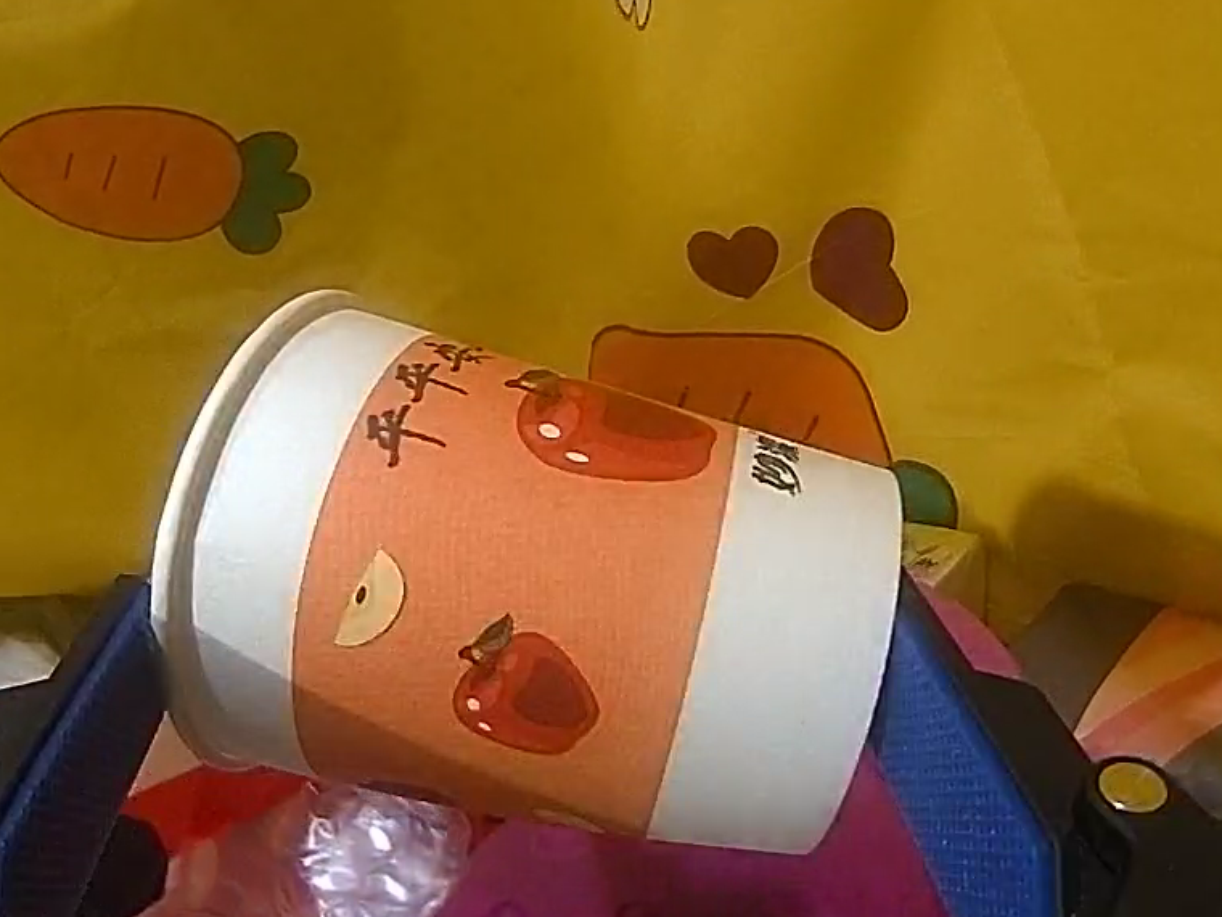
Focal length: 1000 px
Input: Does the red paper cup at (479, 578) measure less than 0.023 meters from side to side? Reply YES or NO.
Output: NO
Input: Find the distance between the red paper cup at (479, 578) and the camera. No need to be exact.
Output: Roughly 10 centimeters from the viewpoint.
